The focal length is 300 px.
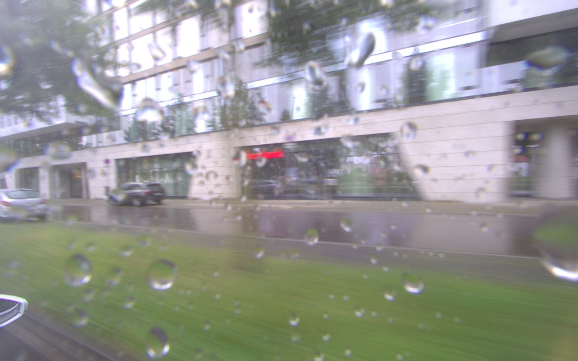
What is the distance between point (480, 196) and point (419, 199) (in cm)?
260

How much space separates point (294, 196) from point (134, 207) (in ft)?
35.6

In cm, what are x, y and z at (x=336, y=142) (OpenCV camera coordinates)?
(269, -244, 1706)

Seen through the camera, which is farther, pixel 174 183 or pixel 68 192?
pixel 68 192

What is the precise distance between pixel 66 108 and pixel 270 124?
10.8 m

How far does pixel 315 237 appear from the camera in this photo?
778 cm

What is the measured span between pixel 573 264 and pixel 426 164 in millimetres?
7850

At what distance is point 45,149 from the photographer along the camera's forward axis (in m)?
33.6

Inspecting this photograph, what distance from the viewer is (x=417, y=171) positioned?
1483 cm

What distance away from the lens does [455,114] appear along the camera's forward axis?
13.9 metres

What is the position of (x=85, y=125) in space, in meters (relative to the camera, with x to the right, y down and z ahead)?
(-20.07, -5.72, 29.05)

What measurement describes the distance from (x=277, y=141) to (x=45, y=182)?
31.4 metres

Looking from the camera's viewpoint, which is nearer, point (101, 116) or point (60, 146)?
point (101, 116)

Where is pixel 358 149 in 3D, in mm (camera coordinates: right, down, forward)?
(3926, -2019, 16751)

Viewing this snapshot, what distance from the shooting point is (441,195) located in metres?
14.3

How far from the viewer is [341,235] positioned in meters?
7.92

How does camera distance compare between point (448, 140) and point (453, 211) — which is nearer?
point (453, 211)

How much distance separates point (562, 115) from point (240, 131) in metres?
14.6

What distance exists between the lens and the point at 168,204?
62.1 ft

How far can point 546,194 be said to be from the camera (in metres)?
14.2

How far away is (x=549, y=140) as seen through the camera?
552 inches

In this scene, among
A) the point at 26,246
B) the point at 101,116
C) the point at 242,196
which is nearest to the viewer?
the point at 242,196

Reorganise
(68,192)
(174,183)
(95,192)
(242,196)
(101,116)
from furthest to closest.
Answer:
1. (68,192)
2. (95,192)
3. (174,183)
4. (101,116)
5. (242,196)
